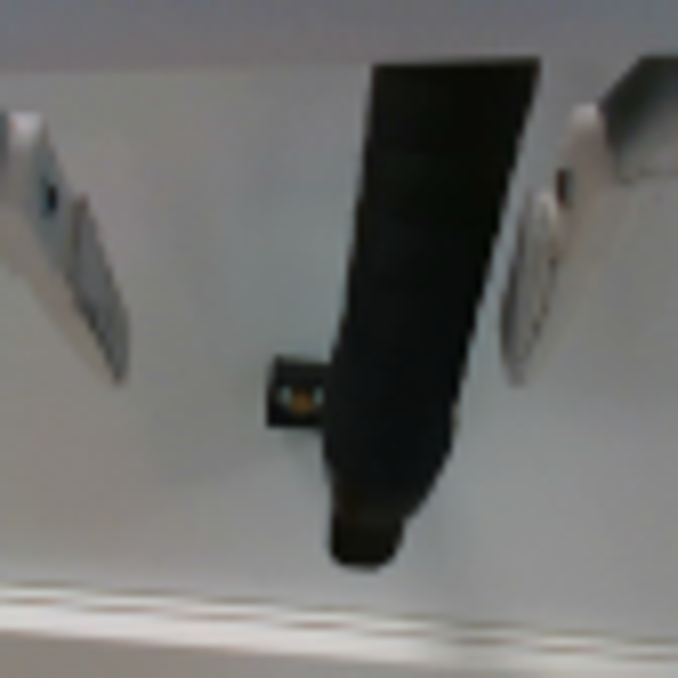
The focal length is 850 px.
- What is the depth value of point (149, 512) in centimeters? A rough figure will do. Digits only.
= 29
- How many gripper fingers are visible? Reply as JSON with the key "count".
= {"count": 2}
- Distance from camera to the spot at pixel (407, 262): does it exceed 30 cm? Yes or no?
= No.
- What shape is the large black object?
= It is long and narrows toward its lower end.
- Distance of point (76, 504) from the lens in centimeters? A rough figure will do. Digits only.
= 29
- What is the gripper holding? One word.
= Nothing
